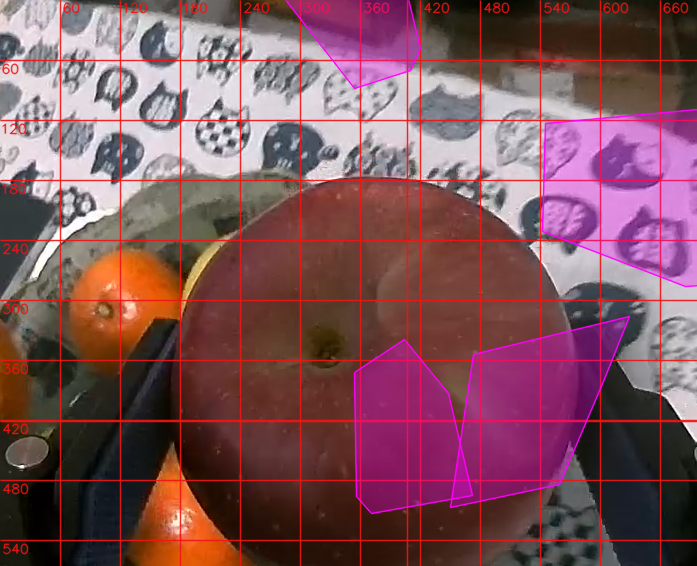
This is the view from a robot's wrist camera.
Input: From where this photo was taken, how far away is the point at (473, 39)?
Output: I'd say 72.3 centimetres.
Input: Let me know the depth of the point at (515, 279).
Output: It's roughly 8.9 centimetres from the lens.
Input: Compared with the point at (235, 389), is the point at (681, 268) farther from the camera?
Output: Yes.
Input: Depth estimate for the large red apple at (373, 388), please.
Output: 8.3 centimetres.
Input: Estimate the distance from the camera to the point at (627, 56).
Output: I'd estimate 59.4 centimetres.
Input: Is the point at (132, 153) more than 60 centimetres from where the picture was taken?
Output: No.
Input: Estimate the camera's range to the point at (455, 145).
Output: 31.2 centimetres from the camera.
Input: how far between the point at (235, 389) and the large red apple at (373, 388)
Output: About 2.2 centimetres apart.
